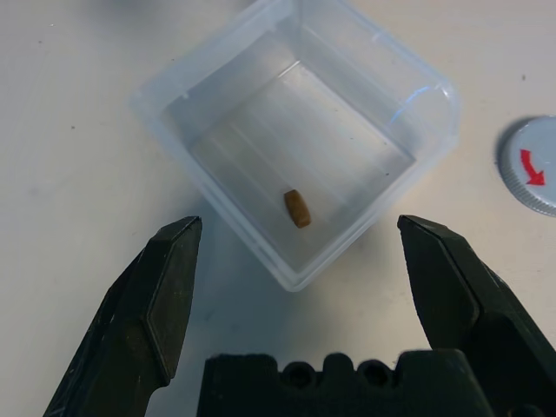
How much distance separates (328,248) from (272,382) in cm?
12.7

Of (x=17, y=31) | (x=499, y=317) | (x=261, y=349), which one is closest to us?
(x=499, y=317)

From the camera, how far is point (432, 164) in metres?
0.192

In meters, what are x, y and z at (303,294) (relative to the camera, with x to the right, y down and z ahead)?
(0.016, 0.044, 0.177)

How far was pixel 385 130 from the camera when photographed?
20.0 cm

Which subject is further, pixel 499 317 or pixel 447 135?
pixel 447 135

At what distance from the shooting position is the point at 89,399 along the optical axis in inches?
2.43

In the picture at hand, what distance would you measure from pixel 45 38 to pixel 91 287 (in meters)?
0.187

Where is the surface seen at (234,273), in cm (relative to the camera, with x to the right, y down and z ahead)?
(-2.0, 3.5, 18.3)

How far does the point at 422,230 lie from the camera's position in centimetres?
10.9

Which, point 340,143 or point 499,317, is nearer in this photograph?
point 499,317

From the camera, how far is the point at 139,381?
7.8 centimetres

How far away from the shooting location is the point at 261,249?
0.609 ft

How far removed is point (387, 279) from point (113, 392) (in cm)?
14.1

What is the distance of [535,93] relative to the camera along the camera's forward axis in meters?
0.199

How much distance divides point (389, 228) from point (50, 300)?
0.188 meters

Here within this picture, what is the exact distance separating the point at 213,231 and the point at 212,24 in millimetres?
147

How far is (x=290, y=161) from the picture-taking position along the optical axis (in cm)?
19.9

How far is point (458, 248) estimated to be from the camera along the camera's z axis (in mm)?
96

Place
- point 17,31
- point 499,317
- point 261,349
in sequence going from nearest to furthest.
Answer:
point 499,317
point 261,349
point 17,31

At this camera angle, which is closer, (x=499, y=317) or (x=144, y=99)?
(x=499, y=317)

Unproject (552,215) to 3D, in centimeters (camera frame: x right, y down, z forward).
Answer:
(14.6, 0.4, 17.7)
